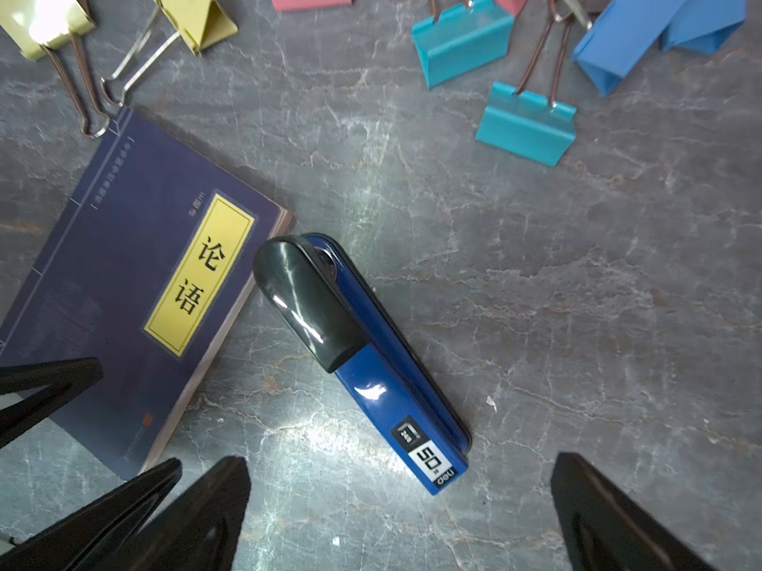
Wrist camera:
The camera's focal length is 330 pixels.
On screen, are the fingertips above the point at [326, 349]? No.
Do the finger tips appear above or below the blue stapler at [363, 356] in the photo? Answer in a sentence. The finger tips appear below the blue stapler at [363, 356] in the photo.
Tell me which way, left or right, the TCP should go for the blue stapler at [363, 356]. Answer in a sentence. To reach the blue stapler at [363, 356], the hand has to go left.
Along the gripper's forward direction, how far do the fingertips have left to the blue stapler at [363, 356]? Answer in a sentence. The fingertips would draw level with the blue stapler at [363, 356] after a forward move of 6.5 centimeters.
